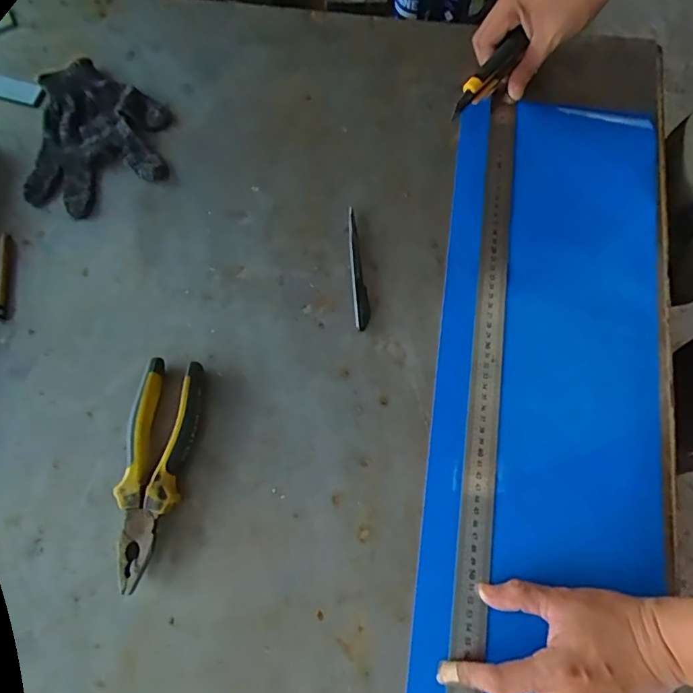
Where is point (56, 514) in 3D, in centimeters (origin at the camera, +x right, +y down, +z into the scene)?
(-25.1, 14.5, 43.4)

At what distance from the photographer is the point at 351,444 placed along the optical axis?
0.447 meters

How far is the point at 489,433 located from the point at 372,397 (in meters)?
0.109

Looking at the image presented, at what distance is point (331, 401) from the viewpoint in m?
0.458

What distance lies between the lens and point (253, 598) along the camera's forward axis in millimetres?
415

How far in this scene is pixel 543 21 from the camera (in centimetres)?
49.2

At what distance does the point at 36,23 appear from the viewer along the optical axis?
586mm

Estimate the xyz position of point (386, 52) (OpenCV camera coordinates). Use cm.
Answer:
(4.6, -33.4, 56.9)

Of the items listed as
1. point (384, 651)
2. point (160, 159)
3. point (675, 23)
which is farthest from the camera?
point (675, 23)

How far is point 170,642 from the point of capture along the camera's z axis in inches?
15.99

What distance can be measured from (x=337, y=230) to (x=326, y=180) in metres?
0.059

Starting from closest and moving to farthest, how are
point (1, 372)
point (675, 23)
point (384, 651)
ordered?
point (384, 651), point (1, 372), point (675, 23)

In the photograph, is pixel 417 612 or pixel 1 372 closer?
pixel 417 612

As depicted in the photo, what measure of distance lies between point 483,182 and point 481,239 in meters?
0.067

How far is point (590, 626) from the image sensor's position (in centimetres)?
35.8

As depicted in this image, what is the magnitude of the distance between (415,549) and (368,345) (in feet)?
0.600

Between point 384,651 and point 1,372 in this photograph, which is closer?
point 384,651

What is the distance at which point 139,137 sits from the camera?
0.539 meters

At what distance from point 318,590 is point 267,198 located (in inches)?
14.77

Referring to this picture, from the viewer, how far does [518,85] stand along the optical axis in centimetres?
54.3

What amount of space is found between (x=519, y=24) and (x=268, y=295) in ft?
1.228

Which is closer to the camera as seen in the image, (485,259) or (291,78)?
(485,259)

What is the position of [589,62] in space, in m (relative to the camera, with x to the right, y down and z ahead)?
(0.278, -0.325, 0.573)
